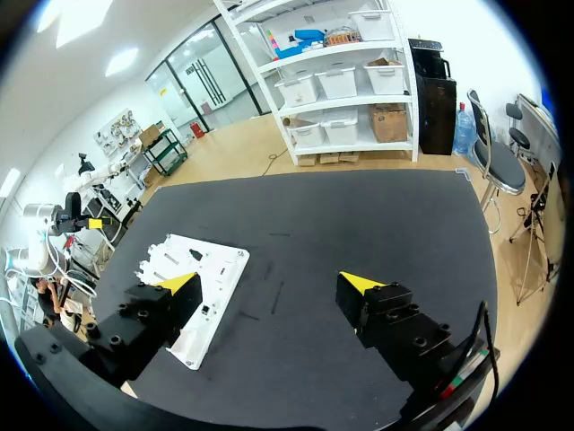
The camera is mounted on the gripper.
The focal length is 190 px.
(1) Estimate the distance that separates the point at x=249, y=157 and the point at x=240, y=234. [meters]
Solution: Best guess: 1.856 m.
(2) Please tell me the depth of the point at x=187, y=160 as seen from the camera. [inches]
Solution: I'd say 119.7 in.
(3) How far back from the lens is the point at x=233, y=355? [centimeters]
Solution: It's 22.7 cm away.
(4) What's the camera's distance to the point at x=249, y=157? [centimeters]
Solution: 212.1 cm.
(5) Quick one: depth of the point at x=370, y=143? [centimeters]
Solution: Depth: 130.1 cm.
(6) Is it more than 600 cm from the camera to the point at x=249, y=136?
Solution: no
